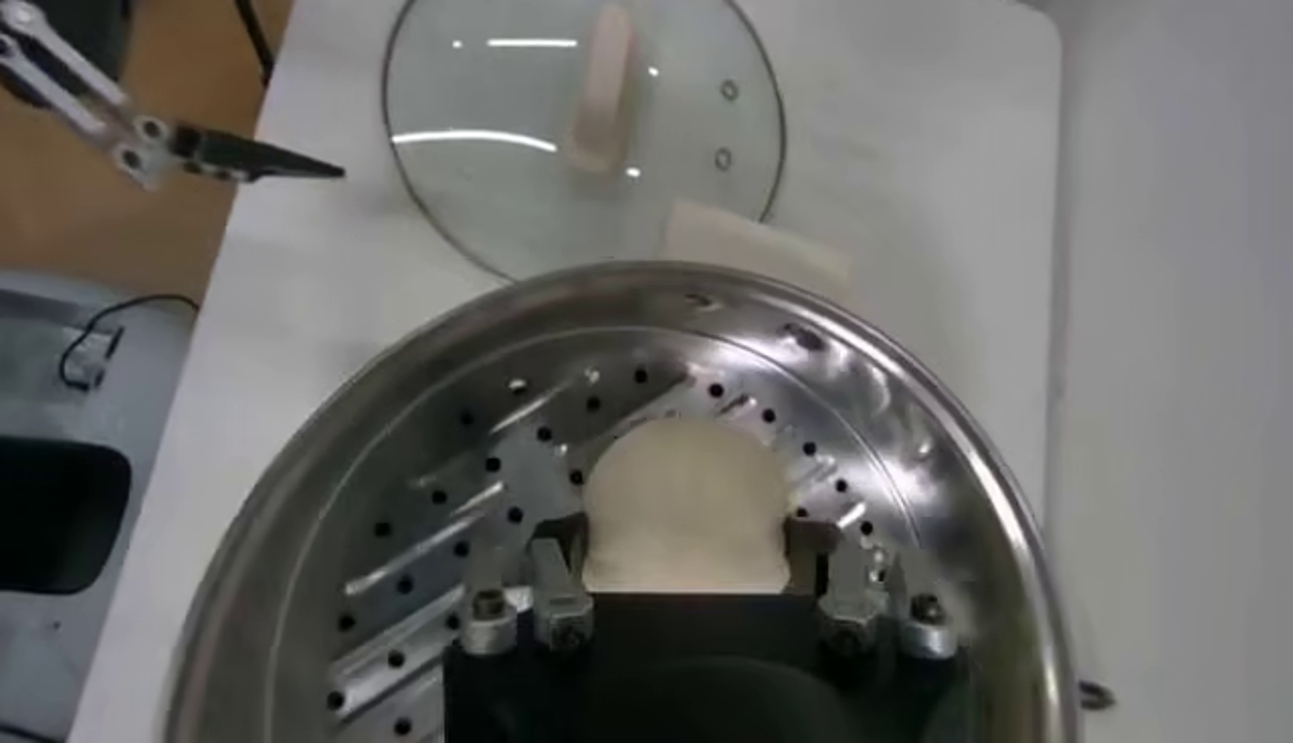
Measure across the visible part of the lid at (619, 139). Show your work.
Physical span: about 27.1 cm
Edges: (392, 139), (782, 139)
Apparent span = 782 - 392 = 390 px
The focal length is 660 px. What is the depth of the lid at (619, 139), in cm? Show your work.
Depth = focal length * physical span / apparent span = 660 * 27.1 / 390 = 45.9 cm
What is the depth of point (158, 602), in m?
0.363
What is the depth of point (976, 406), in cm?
49.2
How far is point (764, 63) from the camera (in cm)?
49.4
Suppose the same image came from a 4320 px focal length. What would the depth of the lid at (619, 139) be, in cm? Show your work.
Depth = focal length * physical span / apparent span = 4320 * 27.1 / 390 = 300.2 cm
